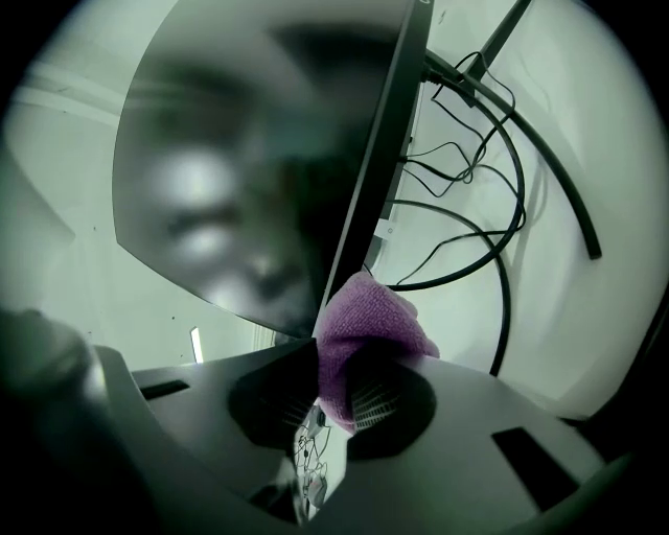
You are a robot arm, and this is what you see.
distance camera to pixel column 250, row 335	3.93 m
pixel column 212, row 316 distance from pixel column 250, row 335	1.17 m
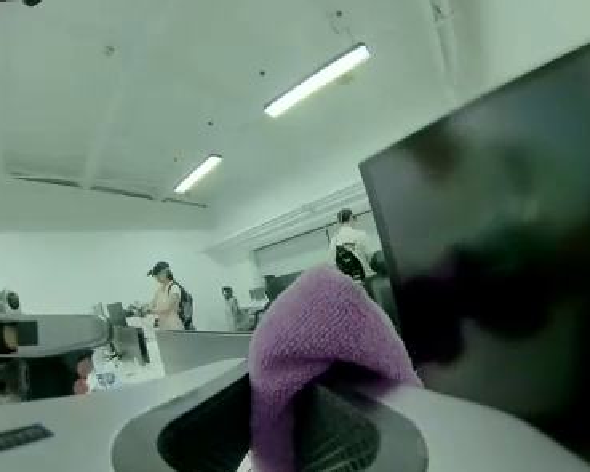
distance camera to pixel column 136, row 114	2.62 m
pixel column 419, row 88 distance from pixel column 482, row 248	3.88 m
